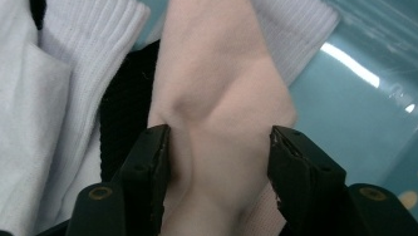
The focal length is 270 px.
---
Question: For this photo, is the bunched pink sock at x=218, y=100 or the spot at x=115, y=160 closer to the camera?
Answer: bunched pink sock at x=218, y=100

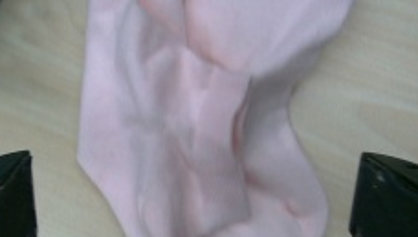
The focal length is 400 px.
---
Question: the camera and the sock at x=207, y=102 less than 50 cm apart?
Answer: Yes.

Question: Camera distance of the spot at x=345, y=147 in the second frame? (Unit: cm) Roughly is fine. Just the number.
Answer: 19

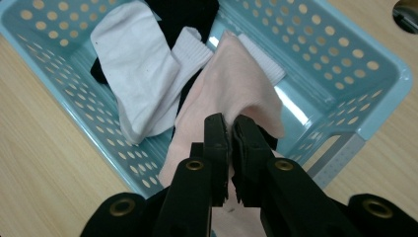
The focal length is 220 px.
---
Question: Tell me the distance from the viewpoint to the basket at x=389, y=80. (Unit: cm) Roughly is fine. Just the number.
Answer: 17

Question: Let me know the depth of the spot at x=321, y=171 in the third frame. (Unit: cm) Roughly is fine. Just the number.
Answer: 15

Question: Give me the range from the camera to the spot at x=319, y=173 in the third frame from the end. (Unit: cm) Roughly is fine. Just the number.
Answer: 7

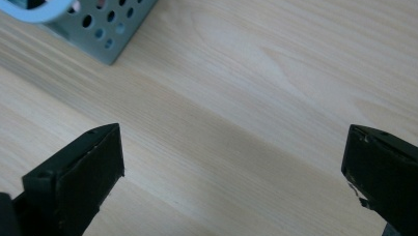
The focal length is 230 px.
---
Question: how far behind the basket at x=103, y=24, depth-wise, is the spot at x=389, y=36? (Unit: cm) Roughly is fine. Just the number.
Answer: 3

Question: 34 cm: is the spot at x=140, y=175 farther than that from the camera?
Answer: No.

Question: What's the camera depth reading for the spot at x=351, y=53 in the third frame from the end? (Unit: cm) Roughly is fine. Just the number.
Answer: 20

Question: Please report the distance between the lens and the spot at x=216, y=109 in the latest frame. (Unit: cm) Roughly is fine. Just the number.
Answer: 18

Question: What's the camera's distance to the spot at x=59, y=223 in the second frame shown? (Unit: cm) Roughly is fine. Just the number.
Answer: 19

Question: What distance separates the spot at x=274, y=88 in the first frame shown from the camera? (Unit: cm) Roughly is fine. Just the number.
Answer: 10

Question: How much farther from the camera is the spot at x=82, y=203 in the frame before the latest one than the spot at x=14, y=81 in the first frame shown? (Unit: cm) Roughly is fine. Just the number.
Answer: 13

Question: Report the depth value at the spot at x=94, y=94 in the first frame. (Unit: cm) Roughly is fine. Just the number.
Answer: 11

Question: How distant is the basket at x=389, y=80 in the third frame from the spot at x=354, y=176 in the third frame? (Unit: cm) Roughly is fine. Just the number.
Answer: 11

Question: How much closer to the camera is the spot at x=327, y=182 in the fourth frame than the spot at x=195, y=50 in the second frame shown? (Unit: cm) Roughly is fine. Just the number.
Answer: 3

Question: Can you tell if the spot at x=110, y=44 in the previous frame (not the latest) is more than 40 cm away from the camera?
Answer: No.

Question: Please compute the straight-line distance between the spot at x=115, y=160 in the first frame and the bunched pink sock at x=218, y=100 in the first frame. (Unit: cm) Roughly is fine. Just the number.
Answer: 5

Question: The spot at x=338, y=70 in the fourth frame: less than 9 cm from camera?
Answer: No.

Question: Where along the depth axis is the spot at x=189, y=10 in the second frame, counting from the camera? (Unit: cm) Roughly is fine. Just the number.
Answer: 21

